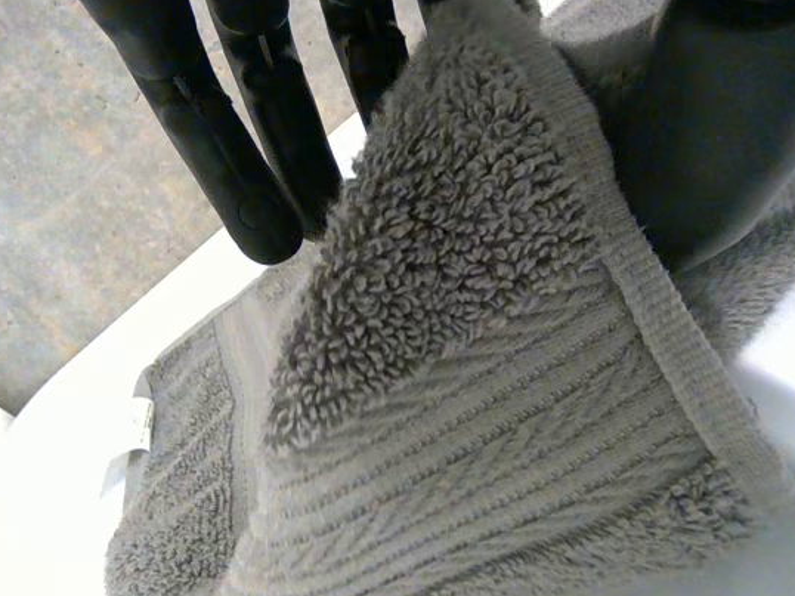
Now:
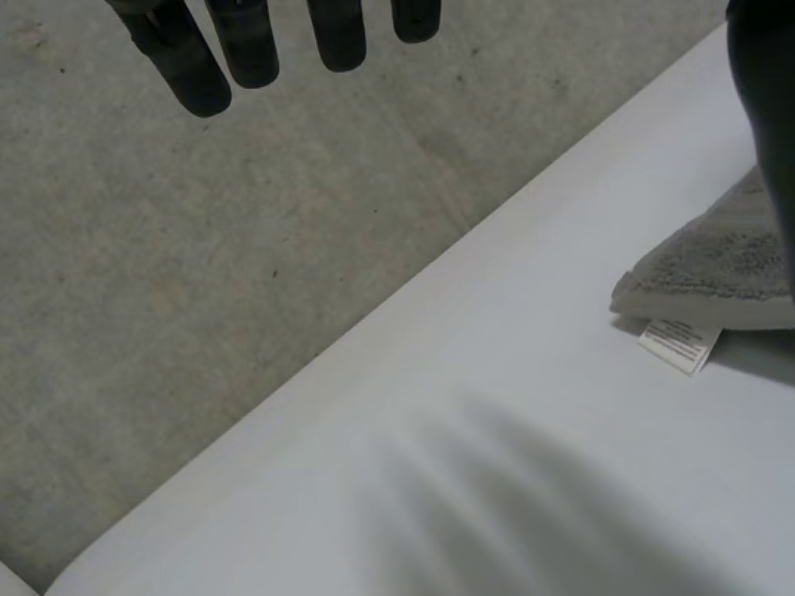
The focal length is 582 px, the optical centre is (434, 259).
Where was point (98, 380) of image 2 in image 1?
[35, 222]
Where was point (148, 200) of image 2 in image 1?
[58, 30]
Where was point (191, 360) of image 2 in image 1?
[129, 200]
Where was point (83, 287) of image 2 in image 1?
[2, 126]
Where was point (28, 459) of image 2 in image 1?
out of view
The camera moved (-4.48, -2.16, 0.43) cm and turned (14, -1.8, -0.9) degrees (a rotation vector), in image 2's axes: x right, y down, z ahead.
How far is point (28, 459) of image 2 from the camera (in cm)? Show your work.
Match in image 1: out of view, so can't triangulate
Depth by eye: about 54.6 cm
